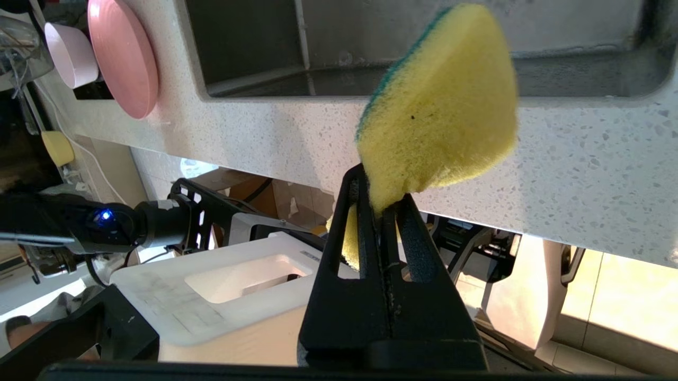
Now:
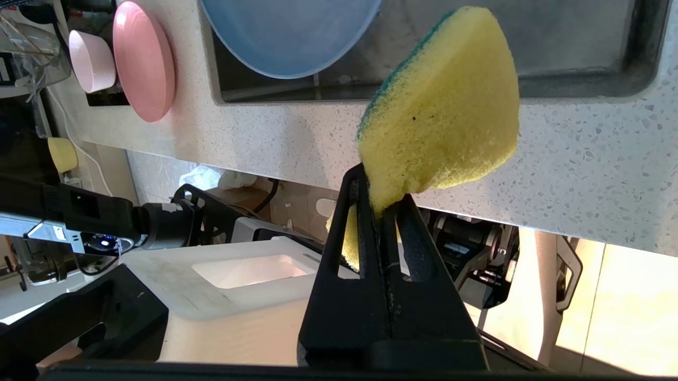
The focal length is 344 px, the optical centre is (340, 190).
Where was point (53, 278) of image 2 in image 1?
[63, 270]
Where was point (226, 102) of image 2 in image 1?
[212, 97]
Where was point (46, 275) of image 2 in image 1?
[57, 268]
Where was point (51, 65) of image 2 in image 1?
[33, 58]
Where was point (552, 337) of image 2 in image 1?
[557, 308]
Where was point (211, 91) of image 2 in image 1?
[195, 86]
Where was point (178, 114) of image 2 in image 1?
[165, 109]
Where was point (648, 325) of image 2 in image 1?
[653, 292]
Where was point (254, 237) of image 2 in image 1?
[251, 234]
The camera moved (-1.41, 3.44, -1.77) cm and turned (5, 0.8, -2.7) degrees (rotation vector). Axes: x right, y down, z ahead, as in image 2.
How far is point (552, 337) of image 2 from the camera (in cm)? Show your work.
Same point in image 1: (557, 308)
Lens distortion: small
Corrected for the turn = (557, 308) rotated by (-5, -0.8, 2.7) degrees = (551, 352)
Parallax in y = 352 - 337 = 15 px
Pixels from centre = 352 - 190 = 162 px
Depth = (focal length × move down - pixels from centre × move ahead) / parallax = (344 × 3.44 - 162 × (-1.77)) / 15 = (1183.36 - (-286.74)) / 15 = 1470.1 / 15 = 98.0 cm
